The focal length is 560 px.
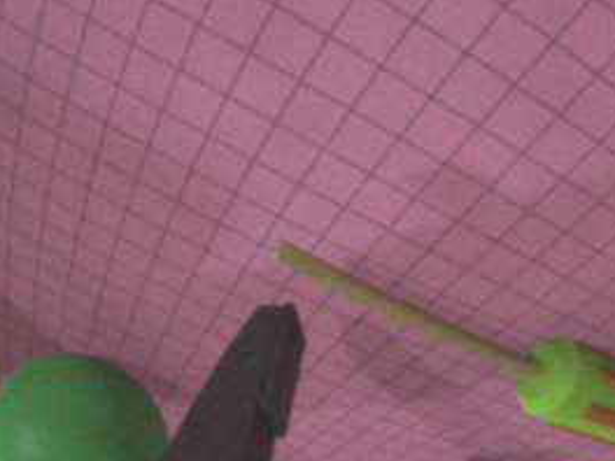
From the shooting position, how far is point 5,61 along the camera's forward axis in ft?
0.324

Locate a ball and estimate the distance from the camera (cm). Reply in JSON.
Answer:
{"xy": [73, 445], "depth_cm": 12.8}

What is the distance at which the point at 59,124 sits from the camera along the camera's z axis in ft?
0.349

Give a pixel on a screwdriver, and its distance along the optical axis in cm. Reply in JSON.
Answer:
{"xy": [550, 380], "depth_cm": 11.1}

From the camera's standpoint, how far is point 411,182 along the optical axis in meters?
0.099

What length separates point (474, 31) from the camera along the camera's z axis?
77 millimetres

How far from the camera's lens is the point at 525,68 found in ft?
0.261

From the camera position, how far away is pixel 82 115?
104 mm

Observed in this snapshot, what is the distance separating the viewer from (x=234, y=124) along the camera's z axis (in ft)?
0.322

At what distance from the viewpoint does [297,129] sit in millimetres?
96
